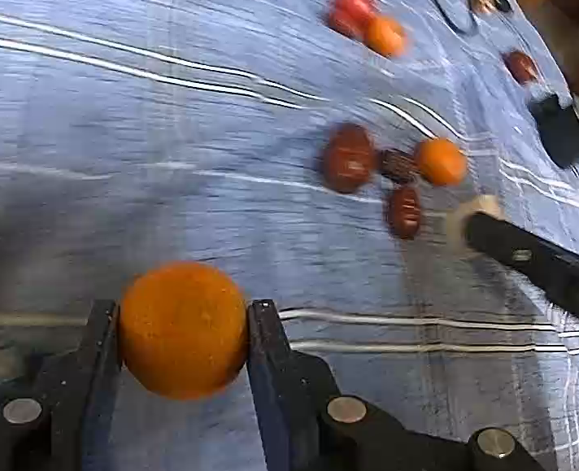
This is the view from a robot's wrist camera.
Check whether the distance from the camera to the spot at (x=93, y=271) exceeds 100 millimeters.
Yes.
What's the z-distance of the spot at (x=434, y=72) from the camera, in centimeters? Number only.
38.4
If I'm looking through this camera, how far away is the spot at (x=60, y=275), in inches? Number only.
6.9
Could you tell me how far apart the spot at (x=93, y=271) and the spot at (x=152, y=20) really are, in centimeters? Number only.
15.5
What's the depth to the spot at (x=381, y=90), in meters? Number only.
0.342
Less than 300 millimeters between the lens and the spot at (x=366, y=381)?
Yes.
